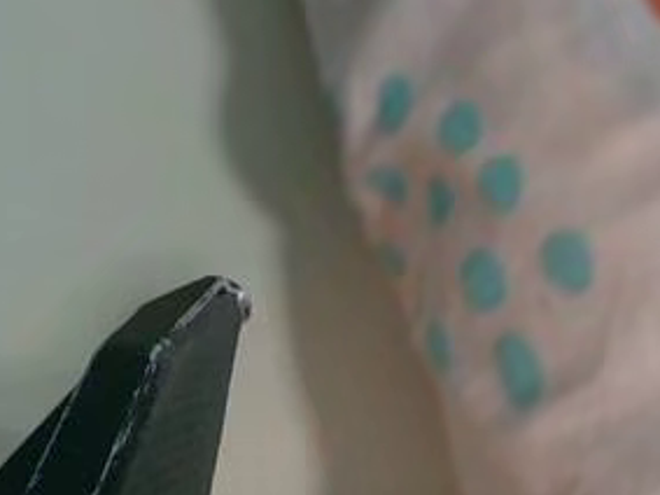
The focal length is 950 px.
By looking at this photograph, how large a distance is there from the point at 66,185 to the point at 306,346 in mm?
97

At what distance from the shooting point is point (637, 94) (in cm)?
19.7

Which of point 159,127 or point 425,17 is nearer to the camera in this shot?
point 425,17

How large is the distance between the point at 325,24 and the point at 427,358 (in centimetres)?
9.8

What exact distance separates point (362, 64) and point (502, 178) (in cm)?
5.4

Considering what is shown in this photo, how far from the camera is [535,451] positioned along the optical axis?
0.21m

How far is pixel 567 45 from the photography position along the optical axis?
20.6cm

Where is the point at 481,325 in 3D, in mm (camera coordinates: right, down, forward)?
(35, 18, 222)

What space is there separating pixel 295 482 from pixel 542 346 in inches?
5.16

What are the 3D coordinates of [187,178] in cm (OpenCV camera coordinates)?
(-4.8, -2.4, 32.9)

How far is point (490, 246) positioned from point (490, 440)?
4.5 cm

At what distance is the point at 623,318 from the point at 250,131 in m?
0.17

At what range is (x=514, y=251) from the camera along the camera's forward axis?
0.21m

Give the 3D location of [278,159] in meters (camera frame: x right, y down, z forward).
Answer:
(-0.017, -0.030, 0.329)

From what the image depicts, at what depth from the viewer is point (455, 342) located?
23.0 cm

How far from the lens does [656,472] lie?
19.0cm

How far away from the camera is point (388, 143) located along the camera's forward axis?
0.24 metres

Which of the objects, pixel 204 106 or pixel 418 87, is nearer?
pixel 418 87

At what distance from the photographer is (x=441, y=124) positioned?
22.6cm

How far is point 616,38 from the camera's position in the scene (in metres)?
0.20
